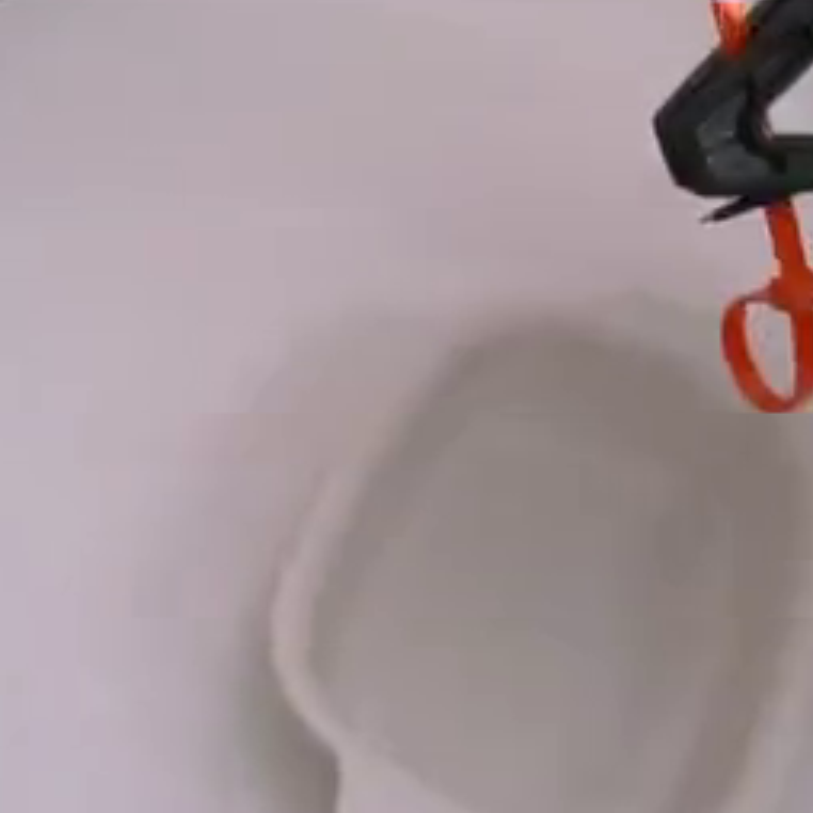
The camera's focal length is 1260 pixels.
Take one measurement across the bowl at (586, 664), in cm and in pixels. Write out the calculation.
True span ≈ 14.9 cm
Edges: (336, 475), (765, 799)
Apparent span = √((765 - 336)² + (799 - 475)²) = 538 px
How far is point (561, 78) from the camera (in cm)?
63.7
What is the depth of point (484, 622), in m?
0.387
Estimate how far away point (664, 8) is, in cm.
72.4
